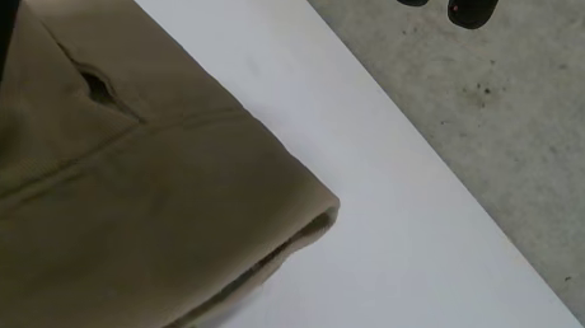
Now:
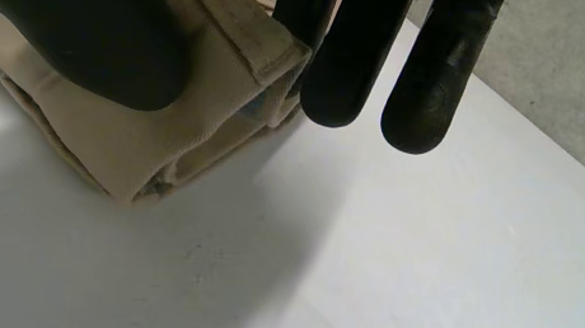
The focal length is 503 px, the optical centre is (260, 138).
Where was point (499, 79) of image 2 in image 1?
[530, 240]
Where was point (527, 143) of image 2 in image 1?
out of view
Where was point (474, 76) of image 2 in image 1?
[500, 232]
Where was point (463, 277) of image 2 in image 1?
out of view
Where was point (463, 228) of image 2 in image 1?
out of view
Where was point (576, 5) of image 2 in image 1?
out of view
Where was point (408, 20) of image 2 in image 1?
[429, 145]
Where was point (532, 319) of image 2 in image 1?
out of view
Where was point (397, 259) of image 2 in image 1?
out of view
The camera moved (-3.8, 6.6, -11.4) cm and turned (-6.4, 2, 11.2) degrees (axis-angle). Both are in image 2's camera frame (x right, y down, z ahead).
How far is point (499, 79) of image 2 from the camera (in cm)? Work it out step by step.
In image 1: (530, 240)
Lens distortion: small
With the camera's turn undone = (530, 240) rotated by (6.4, -2, -11.2) degrees = (514, 131)
Shift in y = 131 - 79 = 52 px
Pixels from centre = 131 - 138 = -7 px
Depth = (focal length * move down - pixels from centre * move ahead) / shift = (503 * 6.6 - (-7) * (-11.4)) / 52 = (3319.8 - 79.8) / 52 = 3240 / 52 = 62.3 cm
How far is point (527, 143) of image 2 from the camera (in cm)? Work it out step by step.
In image 1: out of view, so can't triangulate
Depth ≈ 51.8 cm
